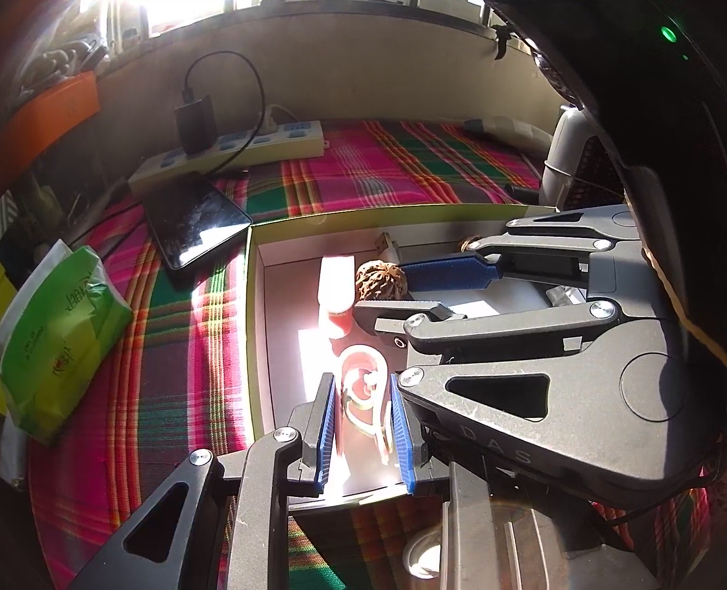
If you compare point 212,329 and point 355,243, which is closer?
point 212,329

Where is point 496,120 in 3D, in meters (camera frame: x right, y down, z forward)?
(0.221, -0.295, 0.367)

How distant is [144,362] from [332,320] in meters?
0.123

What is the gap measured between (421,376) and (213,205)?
0.229m

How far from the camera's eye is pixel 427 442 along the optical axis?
73 mm

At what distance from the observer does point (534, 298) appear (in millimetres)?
176

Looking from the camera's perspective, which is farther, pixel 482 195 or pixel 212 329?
pixel 482 195

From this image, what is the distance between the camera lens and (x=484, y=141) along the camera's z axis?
389 mm

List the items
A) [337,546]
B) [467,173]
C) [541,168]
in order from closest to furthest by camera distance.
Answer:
1. [337,546]
2. [467,173]
3. [541,168]

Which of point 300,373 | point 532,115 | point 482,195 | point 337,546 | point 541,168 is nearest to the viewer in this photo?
point 337,546

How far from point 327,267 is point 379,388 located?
0.069 m

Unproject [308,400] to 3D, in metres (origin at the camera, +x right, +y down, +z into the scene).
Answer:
(-0.026, 0.051, 0.127)

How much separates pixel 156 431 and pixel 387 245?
176mm

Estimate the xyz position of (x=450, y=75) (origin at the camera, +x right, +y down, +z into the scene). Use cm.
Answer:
(14.9, -38.1, 35.8)

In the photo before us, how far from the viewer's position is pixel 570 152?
0.605 feet

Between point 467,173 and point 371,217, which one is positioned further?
point 467,173

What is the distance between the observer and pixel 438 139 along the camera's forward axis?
36.5cm

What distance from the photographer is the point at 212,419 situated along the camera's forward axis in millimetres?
118

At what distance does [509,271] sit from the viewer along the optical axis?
117 millimetres

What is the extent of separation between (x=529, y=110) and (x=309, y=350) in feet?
2.055

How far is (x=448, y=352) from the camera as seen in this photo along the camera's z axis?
3.25 inches

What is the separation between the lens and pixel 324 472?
0.070 metres

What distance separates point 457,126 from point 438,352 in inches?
19.36
